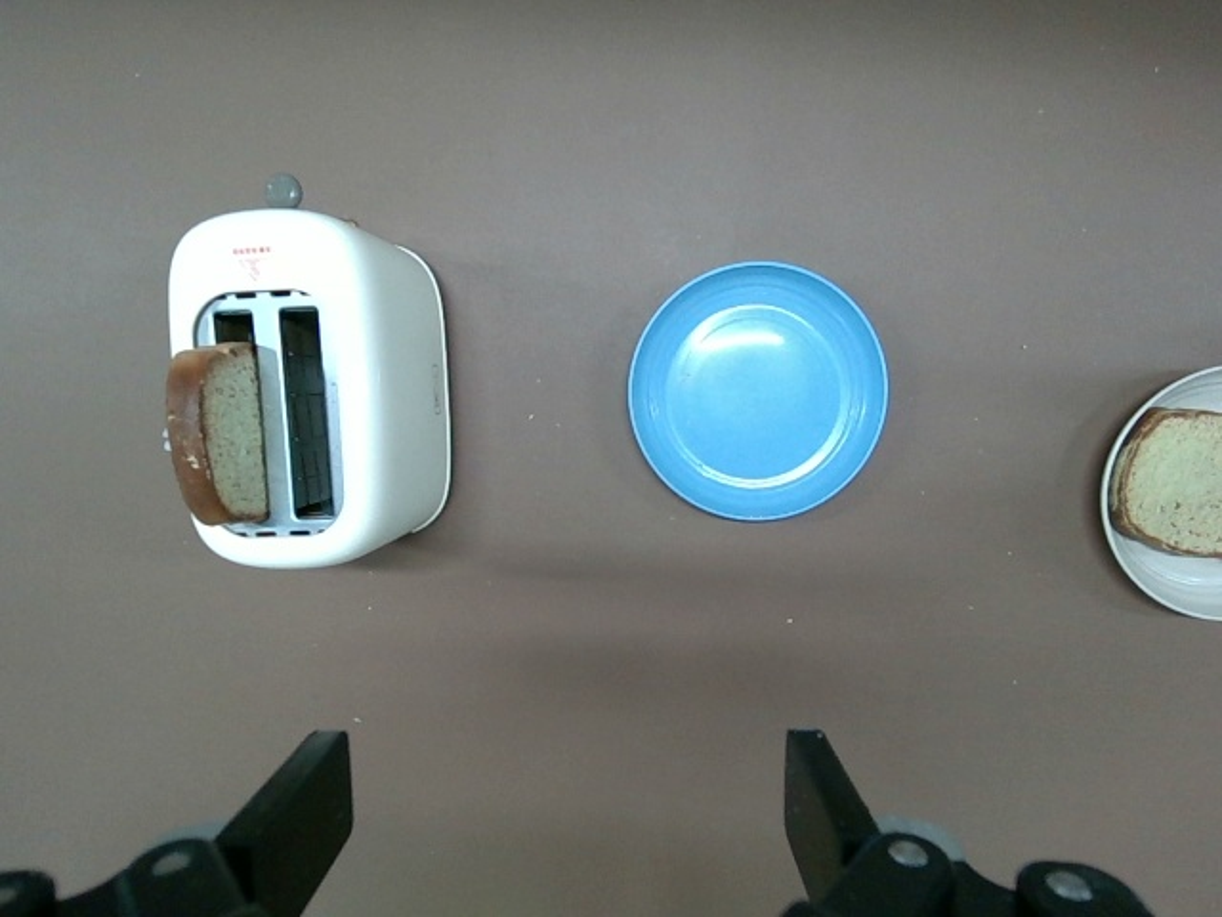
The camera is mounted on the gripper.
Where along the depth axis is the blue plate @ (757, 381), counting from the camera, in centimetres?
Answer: 58.1 cm
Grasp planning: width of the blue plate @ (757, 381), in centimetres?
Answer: 19.7 cm
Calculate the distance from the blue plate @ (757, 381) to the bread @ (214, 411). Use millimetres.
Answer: 377 mm
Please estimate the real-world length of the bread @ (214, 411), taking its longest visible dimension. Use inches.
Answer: 3.9 in
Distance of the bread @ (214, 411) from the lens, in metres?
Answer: 0.405 m
